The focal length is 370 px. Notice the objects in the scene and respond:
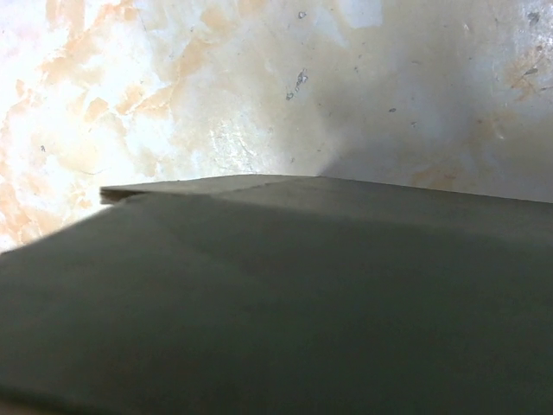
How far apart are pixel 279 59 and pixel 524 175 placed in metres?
0.09

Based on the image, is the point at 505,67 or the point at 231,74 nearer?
the point at 505,67

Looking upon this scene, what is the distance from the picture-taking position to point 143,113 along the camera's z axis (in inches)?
6.04

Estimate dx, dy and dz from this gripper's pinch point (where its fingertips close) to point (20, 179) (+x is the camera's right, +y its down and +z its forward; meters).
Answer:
(-0.134, -0.033, 0.037)

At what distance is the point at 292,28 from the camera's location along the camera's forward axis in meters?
0.12

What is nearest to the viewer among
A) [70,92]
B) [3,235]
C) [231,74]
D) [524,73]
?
[524,73]

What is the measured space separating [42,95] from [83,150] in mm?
27

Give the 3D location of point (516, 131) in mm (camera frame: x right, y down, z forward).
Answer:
(78, -25, 115)

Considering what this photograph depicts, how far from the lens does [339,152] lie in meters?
0.14

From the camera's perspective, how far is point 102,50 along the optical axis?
14.9 centimetres

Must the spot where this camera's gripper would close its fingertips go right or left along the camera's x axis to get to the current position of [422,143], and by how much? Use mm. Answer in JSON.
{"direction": "right", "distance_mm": 37}

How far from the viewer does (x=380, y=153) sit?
0.13 m

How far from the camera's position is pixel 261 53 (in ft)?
0.43

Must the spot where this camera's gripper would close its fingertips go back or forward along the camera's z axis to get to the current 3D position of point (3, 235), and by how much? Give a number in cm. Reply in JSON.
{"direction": "forward", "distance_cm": 5.5}

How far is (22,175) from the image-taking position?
18.5 cm

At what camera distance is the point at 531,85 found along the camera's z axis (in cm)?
10.9

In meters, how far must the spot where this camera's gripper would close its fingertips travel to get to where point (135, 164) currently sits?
0.08

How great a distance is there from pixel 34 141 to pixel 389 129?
154 millimetres

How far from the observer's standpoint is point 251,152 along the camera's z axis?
0.478 feet

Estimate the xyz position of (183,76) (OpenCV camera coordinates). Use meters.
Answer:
(-0.034, -0.049, 0.143)

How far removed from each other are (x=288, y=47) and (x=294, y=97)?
0.02 meters

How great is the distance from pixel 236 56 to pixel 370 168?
0.204 ft

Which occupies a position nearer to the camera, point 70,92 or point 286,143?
point 286,143

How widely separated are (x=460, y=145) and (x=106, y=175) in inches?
5.71

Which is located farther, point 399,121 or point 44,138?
point 44,138

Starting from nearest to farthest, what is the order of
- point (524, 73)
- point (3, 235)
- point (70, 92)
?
point (524, 73) < point (70, 92) < point (3, 235)

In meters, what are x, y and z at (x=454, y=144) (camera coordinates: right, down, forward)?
(0.061, -0.021, 0.122)
